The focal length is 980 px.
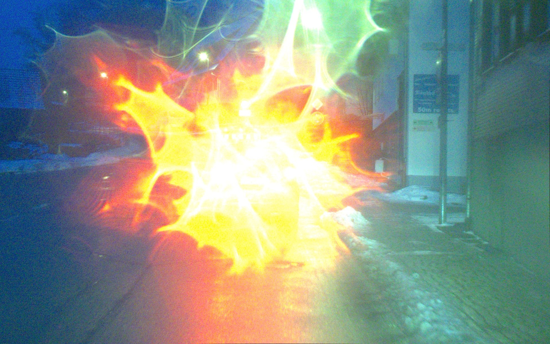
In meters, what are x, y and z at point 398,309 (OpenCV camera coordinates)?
(1.20, 1.34, 9.38)

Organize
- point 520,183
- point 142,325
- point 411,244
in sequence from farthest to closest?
point 411,244 → point 520,183 → point 142,325

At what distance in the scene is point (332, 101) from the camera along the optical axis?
44570mm

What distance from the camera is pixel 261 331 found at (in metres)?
8.49

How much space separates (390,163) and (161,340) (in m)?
26.3

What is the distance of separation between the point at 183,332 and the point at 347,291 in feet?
8.87

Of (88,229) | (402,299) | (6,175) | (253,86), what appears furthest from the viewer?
(253,86)

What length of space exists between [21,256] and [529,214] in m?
7.03

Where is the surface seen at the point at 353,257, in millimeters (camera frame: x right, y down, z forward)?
(1133, 1250, 13888)

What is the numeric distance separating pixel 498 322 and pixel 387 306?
5.67ft

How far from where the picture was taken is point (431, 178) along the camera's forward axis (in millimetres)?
26354

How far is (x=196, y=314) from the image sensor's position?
9.45 meters

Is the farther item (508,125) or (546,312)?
(508,125)

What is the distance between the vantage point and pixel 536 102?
1166cm

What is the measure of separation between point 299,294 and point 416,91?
16.8 meters

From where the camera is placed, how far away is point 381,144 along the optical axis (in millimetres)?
37331

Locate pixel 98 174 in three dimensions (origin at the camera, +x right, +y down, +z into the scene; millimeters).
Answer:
(-6598, 215, 37029)

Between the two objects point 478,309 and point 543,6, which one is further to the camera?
point 543,6

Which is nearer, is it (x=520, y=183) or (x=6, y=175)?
(x=520, y=183)

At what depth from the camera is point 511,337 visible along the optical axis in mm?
7611

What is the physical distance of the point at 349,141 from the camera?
37977 millimetres

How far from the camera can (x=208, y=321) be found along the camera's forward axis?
9018 millimetres

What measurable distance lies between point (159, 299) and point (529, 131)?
4.90 m
